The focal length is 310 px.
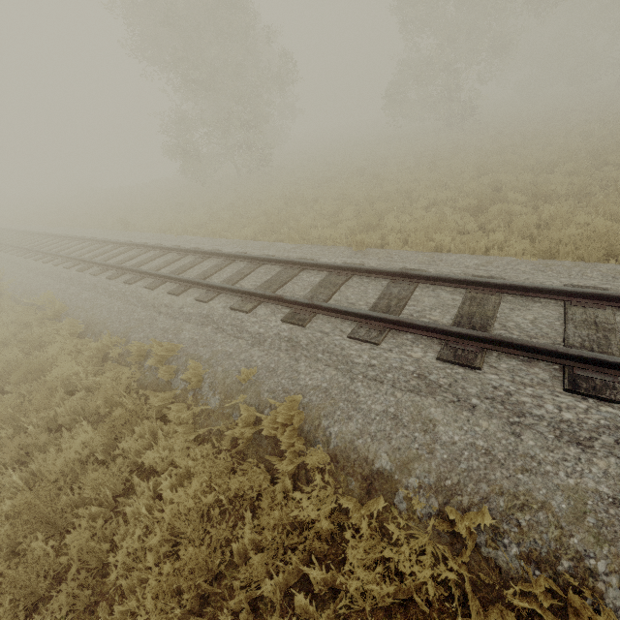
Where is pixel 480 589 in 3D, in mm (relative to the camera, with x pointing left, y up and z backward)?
(-1488, -2446, -2713)

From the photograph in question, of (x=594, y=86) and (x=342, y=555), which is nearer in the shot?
(x=342, y=555)

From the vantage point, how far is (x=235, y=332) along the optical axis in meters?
5.92

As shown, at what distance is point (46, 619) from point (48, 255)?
13.8 metres

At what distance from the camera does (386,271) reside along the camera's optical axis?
20.6 feet

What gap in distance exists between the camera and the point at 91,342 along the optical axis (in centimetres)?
711

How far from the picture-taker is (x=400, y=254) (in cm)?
765

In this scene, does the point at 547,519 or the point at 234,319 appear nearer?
the point at 547,519

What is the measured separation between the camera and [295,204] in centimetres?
1427

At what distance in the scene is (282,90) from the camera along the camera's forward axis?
2155 cm

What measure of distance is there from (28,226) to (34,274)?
51.2 ft

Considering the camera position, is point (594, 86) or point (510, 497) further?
point (594, 86)

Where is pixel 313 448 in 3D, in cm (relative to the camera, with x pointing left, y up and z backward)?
(-4, -169, -379)

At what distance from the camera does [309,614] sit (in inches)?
111

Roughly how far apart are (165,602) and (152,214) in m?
19.9

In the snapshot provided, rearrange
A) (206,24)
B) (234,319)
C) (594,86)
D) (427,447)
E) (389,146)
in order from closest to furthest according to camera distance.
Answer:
(427,447) → (234,319) → (206,24) → (389,146) → (594,86)

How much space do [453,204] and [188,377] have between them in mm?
10175

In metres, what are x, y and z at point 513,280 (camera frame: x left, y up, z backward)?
(-3.67, 0.53, -5.57)

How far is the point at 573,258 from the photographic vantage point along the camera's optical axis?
6.58 metres

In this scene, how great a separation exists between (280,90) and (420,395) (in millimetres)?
24157

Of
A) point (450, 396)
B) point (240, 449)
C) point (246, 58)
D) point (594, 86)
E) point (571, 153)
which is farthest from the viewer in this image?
point (594, 86)

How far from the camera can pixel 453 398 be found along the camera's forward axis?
3.84 m

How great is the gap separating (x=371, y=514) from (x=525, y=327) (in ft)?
11.0
